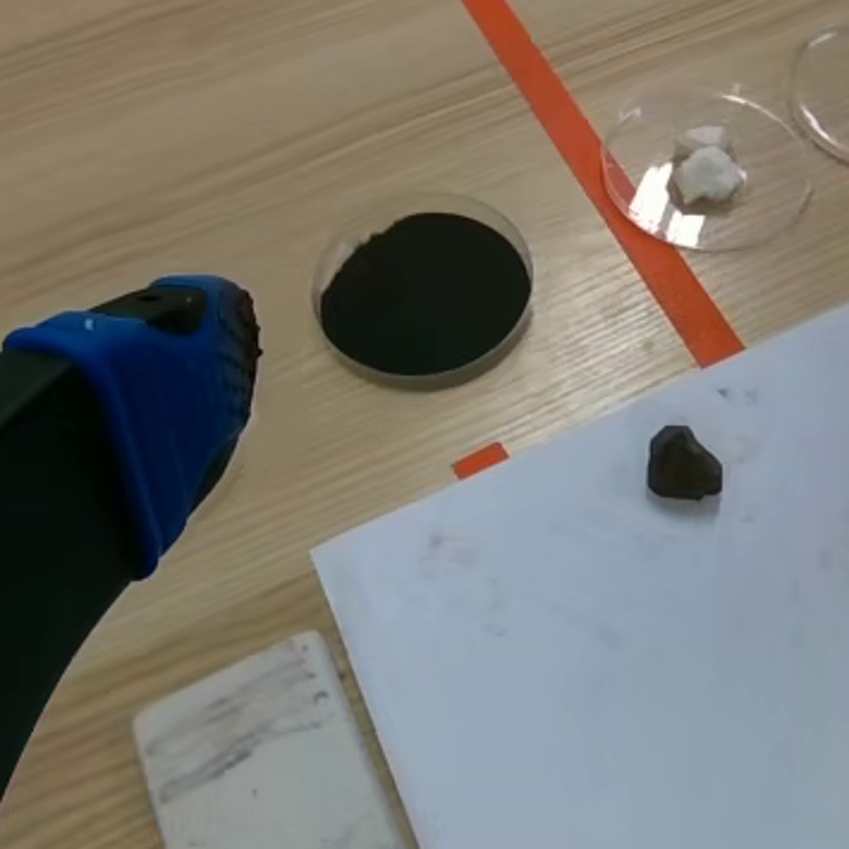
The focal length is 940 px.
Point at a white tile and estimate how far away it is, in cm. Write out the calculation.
Position in the image: (271, 754)
Opposite edges: (163, 844), (372, 754)
Size in the image = sqrt((372 - 163)**2 + (844 - 754)**2) = 228 px
Actual size ~ 6.3 cm
Depth = focal length * actual size / size in the image = 940 * 6.3 / 228 = 26.0 cm
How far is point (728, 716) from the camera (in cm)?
29.4
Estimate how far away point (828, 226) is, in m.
0.394
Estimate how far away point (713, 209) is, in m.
0.399
